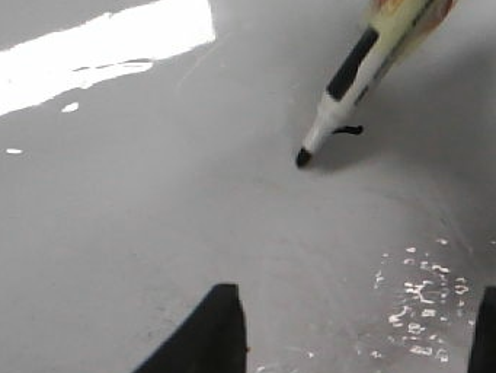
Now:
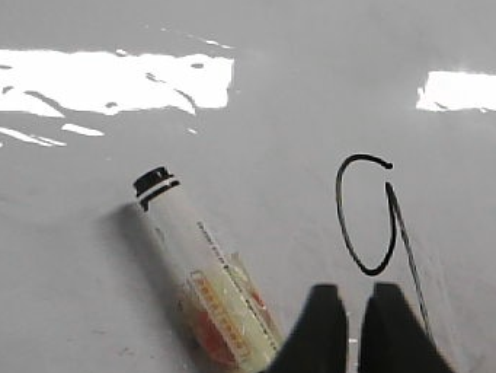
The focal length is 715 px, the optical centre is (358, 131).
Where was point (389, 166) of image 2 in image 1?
[359, 132]
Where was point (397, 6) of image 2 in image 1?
out of view
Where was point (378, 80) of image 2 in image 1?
[318, 27]
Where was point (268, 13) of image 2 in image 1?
out of view
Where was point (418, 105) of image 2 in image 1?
hidden
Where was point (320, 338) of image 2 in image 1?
on the gripper
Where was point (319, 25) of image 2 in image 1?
out of view
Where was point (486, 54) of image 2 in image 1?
out of view
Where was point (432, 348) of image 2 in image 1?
on the gripper
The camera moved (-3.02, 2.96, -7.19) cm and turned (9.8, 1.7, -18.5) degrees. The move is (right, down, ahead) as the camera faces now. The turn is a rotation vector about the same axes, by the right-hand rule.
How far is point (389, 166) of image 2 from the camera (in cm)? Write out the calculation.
In image 1: (359, 132)
Lens distortion: small
Corrected for the turn = (359, 132) rotated by (-9.8, -1.7, 18.5) degrees = (318, 250)
Disparity in y = 250 - 166 = 84 px
Pixels from centre = 250 - 131 = 119 px
Depth = (focal length · move down - pixels from centre · move ahead) / disparity = (715 · 2.96 - 119 · (-7.19)) / 84 = (2116.4 - (-855.61)) / 84 = 2972.01 / 84 = 35.4 cm
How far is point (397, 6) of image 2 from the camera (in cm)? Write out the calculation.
In image 1: out of view, so can't triangulate
Depth ≈ 40.9 cm
